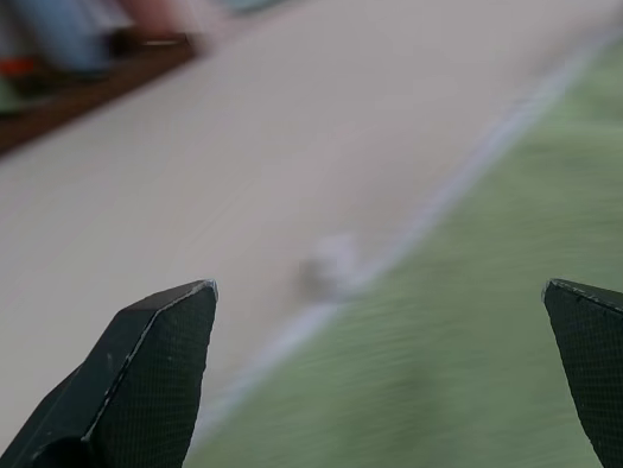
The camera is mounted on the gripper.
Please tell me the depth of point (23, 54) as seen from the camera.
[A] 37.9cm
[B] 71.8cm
A
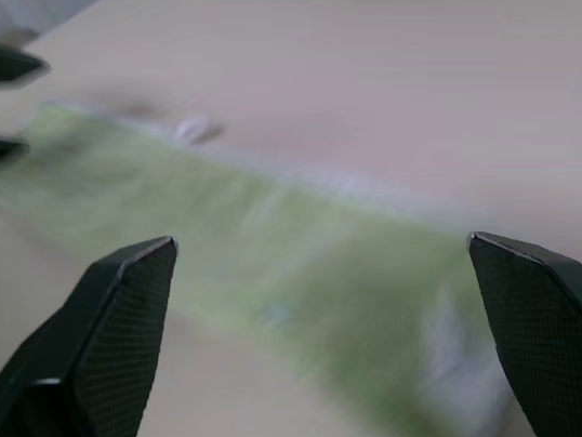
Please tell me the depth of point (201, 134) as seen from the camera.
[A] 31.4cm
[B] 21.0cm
A
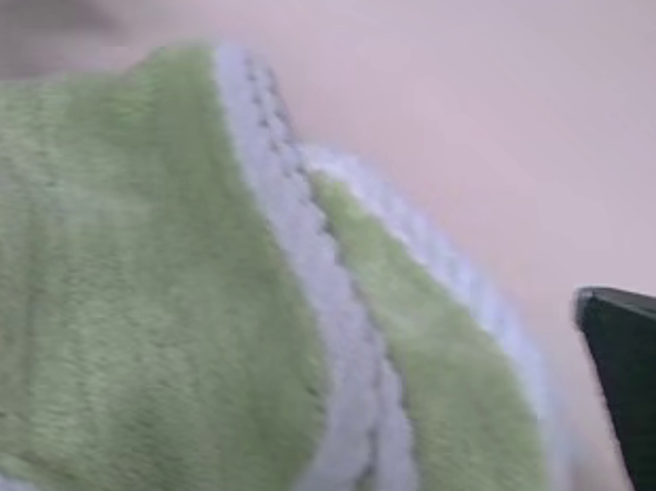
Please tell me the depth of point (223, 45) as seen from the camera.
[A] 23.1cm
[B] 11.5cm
A
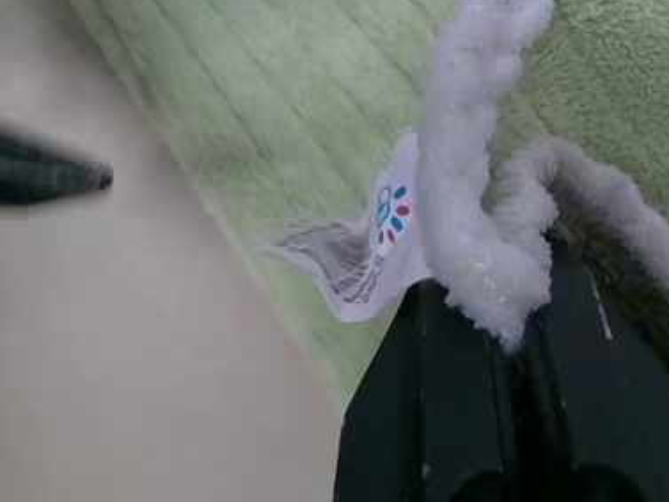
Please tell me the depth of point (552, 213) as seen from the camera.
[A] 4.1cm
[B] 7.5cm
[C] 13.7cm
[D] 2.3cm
B
